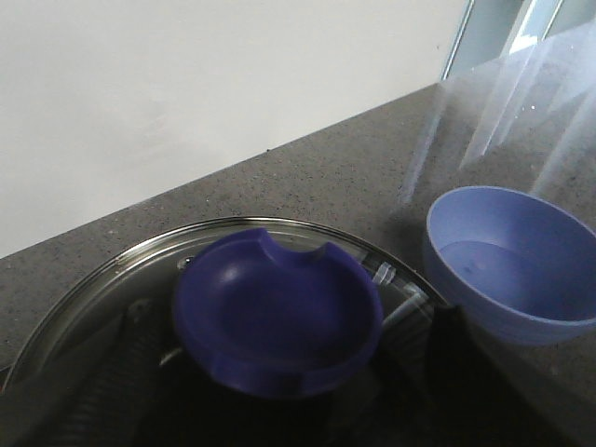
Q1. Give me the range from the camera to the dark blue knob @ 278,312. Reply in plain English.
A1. It's 14.1 cm away.

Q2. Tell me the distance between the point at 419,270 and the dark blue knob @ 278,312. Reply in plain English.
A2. 30.0 cm

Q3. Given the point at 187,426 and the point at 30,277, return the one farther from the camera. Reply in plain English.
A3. the point at 30,277

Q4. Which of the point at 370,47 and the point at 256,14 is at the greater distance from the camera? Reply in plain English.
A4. Probably the point at 370,47.

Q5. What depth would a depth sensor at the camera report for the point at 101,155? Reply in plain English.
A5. I'd say 38.1 cm.

